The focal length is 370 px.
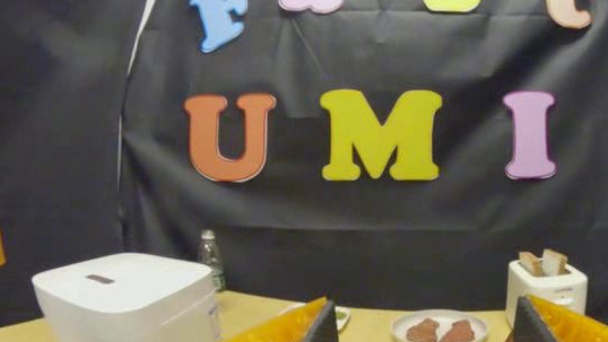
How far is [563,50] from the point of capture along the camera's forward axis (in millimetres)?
901

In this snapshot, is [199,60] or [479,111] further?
[199,60]

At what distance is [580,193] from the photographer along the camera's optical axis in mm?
887

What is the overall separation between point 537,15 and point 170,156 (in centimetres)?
135.4

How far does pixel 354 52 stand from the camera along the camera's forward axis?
3.508 ft

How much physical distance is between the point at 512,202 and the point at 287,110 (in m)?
0.767

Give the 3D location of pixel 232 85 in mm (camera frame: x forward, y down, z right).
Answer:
(1176, -314, -252)

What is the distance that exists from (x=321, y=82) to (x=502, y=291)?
940mm

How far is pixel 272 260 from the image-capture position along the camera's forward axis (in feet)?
3.744

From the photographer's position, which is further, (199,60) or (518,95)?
(199,60)

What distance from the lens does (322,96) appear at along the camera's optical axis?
3.593 feet

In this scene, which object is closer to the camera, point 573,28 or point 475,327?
point 475,327

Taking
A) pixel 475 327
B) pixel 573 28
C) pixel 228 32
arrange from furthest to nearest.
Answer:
pixel 228 32
pixel 573 28
pixel 475 327

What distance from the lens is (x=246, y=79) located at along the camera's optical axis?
116.4cm

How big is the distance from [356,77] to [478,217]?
61.3cm

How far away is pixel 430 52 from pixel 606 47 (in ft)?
2.065

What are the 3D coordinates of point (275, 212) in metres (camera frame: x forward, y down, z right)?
(1.145, 0.147, -0.095)

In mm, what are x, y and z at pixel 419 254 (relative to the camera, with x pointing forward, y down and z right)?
(1043, 293, 341)

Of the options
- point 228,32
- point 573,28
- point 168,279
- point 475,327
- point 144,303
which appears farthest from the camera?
point 228,32

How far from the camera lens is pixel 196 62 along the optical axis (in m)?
1.220

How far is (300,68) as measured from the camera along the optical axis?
3.670 ft

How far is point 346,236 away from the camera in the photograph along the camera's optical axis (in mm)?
1096

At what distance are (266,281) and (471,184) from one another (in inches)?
29.22
